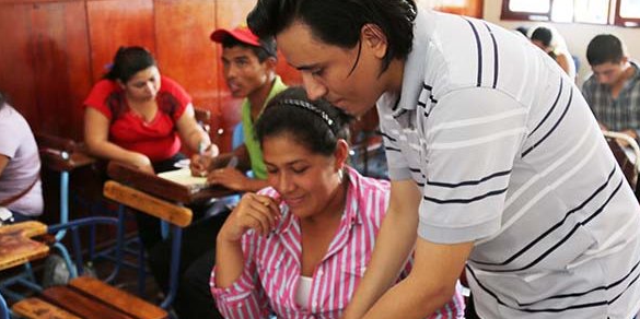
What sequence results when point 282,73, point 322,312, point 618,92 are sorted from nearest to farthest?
point 322,312, point 618,92, point 282,73

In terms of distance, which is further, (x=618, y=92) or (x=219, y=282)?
(x=618, y=92)

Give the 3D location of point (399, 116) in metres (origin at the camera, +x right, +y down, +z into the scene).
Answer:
(0.13, -0.07, 1.10)

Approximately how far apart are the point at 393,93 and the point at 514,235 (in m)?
0.29

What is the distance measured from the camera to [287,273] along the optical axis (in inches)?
60.6

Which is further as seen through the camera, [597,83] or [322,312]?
[597,83]

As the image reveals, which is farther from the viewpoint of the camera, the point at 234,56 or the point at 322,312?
the point at 234,56

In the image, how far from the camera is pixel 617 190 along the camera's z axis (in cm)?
114

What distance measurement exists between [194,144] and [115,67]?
1.79ft

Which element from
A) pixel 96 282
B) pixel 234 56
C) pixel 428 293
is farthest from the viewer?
pixel 234 56

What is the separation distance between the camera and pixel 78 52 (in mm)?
3730

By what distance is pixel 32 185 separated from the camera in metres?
3.06

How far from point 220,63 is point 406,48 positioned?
365cm

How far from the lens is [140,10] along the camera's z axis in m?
4.01

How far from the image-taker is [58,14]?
3607mm

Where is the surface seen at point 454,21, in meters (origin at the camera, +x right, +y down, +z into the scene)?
(0.19, -0.20, 1.00)

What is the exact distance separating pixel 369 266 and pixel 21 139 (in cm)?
215

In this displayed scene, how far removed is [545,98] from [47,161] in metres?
2.68

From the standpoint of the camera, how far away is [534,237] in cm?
108

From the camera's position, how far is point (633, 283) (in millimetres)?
1198

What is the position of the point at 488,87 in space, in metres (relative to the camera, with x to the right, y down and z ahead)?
(0.23, -0.10, 0.93)

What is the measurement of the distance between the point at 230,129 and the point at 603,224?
3.81 meters

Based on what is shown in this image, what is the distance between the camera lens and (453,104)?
93 cm
